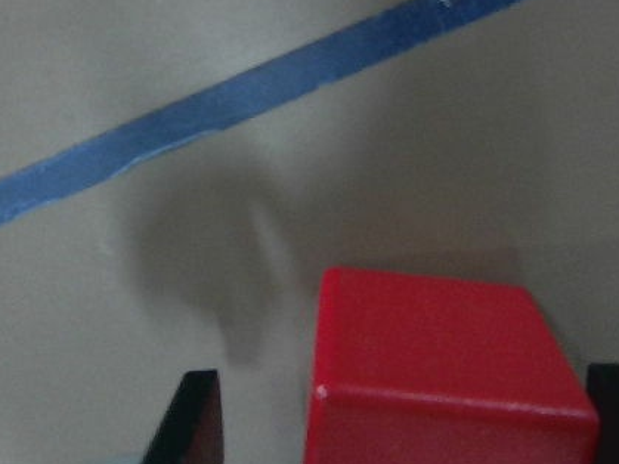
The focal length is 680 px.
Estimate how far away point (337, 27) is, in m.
0.149
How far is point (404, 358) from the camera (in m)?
0.127
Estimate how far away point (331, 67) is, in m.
0.151
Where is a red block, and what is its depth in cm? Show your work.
Location: (449, 393)
Edge pixels: (313, 381), (593, 409)
Apparent size = √((593 − 313)² + (409 − 381)²) = 281 px
Real size ≈ 4.8 cm
Distance = focal length × real size ÷ apparent size = 680 × 4.8 ÷ 281 = 11.6 cm
